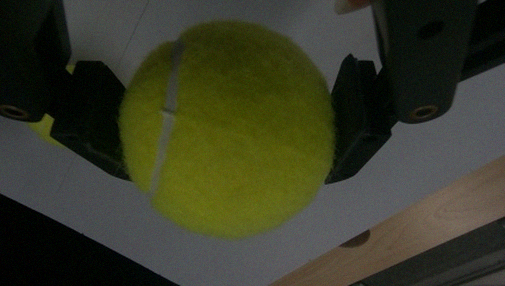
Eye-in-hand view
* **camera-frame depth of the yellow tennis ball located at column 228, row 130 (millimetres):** 48
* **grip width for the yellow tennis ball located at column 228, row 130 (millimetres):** 48
